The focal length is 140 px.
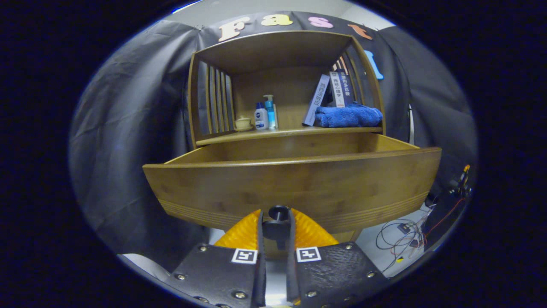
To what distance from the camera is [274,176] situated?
13.6 cm

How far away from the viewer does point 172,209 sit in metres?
0.176

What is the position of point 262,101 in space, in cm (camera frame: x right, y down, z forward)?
(-7.0, -32.5, 62.8)

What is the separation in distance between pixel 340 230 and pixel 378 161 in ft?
0.369

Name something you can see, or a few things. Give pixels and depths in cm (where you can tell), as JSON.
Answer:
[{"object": "drawer", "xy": [294, 188], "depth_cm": 13.8}, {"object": "cabinet", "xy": [282, 51]}, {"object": "dark knob", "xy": [277, 212], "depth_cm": 13.9}, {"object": "shelf", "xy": [290, 131], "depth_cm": 32.2}, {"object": "small cup", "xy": [243, 123], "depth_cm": 57.2}, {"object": "folded blue towel", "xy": [348, 116], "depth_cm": 29.1}]

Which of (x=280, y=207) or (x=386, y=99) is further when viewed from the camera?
(x=386, y=99)

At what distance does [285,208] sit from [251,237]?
6.0 centimetres

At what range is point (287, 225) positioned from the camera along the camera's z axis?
0.373 ft

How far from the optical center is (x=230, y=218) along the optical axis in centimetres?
16.1

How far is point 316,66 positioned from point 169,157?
37.30 inches

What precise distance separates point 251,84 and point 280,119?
26.7cm

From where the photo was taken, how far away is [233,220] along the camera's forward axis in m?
0.162

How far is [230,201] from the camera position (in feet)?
0.496

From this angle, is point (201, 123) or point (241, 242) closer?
point (241, 242)

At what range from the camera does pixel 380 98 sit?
260 mm

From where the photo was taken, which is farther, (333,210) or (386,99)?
(386,99)

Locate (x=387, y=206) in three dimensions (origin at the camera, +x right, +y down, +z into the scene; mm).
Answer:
(153, 74, 138)

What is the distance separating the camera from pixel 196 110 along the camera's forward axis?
1.148 feet
